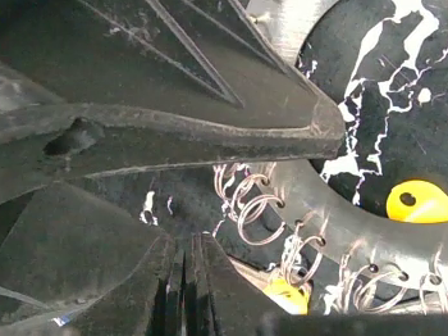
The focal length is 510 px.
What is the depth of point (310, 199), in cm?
20.8
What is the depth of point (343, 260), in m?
0.208
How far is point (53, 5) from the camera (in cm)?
9.9
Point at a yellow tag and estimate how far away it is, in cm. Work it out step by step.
Location: (416, 200)
Endpoints: (426, 181), (426, 222)
Span in pixels = 222 − 181 = 41 px
Physical span ≈ 1.5 cm
Depth = focal length × physical span ÷ span in pixels = 510 × 1.5 ÷ 41 = 18.7 cm
